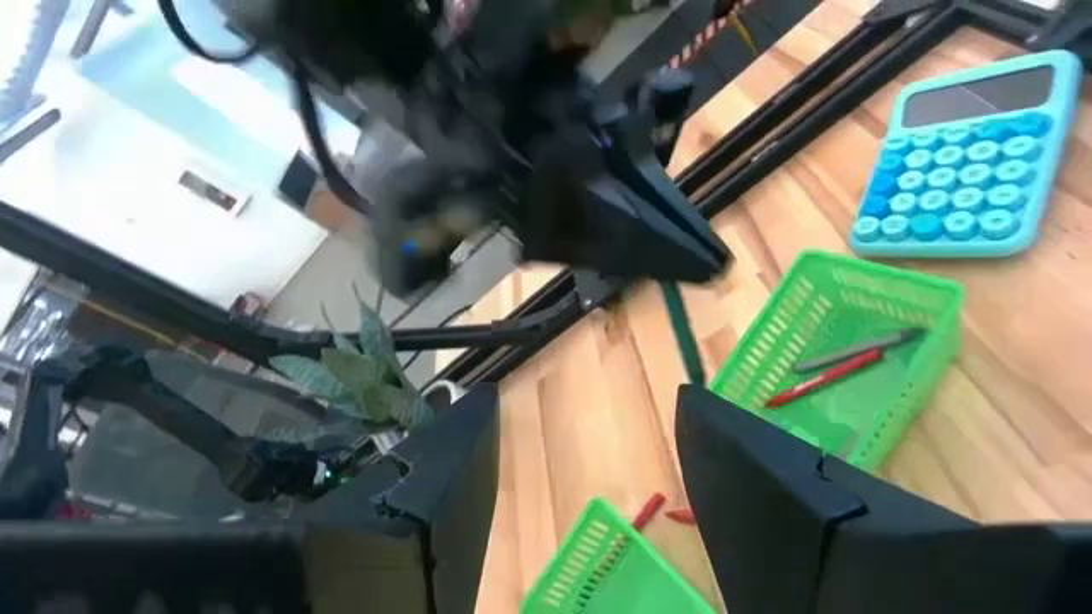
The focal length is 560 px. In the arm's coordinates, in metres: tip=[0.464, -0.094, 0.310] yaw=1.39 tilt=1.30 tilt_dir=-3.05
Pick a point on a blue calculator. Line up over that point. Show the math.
Blue calculator: pixel (958, 196)
Going straight down, the gripper lands: below the image
Error right in the image ≈ 0.124 m
Error up in the image ≈ 0.258 m
Image right, in the arm's axes = (cos(yaw), sin(yaw)) = (cos(1.39), sin(1.39)) = (0.180, 0.984)
Image up, in the arm's axes = (-sin(yaw), cos(yaw)) = (-0.984, 0.180)
Move = error right * image right + error up * image up = 0.124 * (0.180, 0.984) + 0.258 * (-0.984, 0.180) = (-0.232, 0.168) m
New position = tip + move = (0.464, -0.094) + (-0.232, 0.168) = (0.232, 0.074) m
Distance to move = sqrt((-0.232)^2 + 0.168^2) = 0.286 m
Lined up before the move (within 0.02 m)? 0.286 >= 0.02, so no
